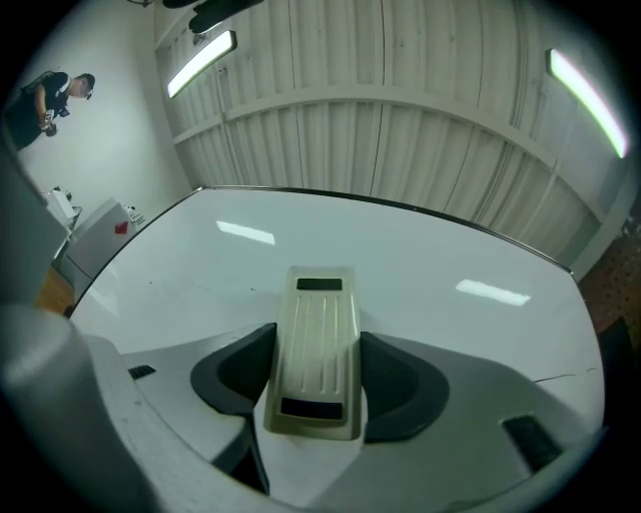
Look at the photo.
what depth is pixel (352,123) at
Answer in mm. ~931 millimetres
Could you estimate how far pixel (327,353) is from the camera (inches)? ~3.1 inches
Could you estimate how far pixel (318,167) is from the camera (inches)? ~50.3 inches
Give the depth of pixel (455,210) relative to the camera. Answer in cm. ~103.5 centimetres
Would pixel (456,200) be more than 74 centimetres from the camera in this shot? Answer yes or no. yes
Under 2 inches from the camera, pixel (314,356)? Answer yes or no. no
